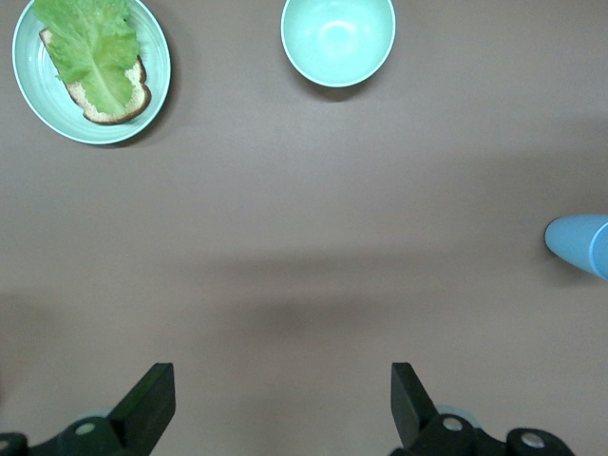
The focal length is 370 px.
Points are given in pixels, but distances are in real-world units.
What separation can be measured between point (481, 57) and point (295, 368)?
50.6cm

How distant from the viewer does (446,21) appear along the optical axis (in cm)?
47.7

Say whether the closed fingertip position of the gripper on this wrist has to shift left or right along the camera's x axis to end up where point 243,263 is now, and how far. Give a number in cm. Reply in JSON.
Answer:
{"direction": "left", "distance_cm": 8.0}

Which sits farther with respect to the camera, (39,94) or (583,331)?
(583,331)

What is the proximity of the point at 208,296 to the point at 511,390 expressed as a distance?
1.572 ft

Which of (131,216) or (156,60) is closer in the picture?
(156,60)

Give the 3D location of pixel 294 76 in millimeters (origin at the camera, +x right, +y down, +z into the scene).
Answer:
(-16, -207, 489)

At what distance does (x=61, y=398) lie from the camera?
56.4 cm

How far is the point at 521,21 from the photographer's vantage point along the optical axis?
1.561 ft

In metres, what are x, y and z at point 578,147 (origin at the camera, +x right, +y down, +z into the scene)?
(0.372, -0.116, 0.500)

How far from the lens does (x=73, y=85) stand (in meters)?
0.472

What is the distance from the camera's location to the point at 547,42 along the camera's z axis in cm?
48.0

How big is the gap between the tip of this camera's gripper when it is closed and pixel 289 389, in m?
0.433

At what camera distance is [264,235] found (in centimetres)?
52.2

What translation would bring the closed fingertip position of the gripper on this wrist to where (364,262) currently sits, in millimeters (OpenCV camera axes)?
(92, -19, 362)

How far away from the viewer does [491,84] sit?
0.488 metres

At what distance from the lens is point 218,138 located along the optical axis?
0.501 m

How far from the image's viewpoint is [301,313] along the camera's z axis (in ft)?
1.769

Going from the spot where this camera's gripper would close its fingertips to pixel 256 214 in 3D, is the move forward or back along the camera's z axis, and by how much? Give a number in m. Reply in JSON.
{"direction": "forward", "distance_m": 0.353}

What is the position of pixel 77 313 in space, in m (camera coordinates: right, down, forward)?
(-0.341, 0.120, 0.542)

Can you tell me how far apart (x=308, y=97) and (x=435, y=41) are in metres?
0.182

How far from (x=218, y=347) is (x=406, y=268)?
0.982 ft

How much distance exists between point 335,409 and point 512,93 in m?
0.519

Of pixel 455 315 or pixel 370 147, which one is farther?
pixel 455 315

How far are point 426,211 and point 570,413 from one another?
1.285 feet
